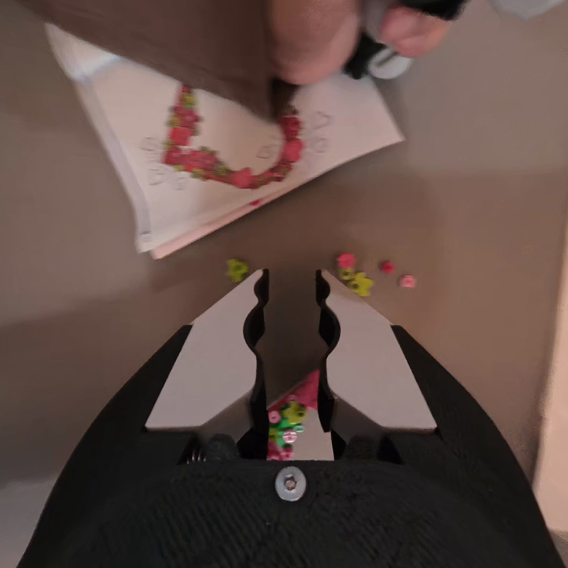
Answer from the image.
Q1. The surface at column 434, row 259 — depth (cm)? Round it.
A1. The camera sees the surface at column 434, row 259 at a depth of 17 cm.

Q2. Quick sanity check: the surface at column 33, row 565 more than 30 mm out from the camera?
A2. yes

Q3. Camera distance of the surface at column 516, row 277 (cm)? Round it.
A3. The surface at column 516, row 277 lies at roughly 16 cm from the camera.

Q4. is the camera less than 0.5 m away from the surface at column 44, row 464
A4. yes

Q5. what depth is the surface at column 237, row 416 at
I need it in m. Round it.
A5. The distance between the lens and the surface at column 237, row 416 is 0.07 m.

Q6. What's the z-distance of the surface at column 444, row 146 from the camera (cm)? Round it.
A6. The z-distance from the camera to the surface at column 444, row 146 is 16 cm.

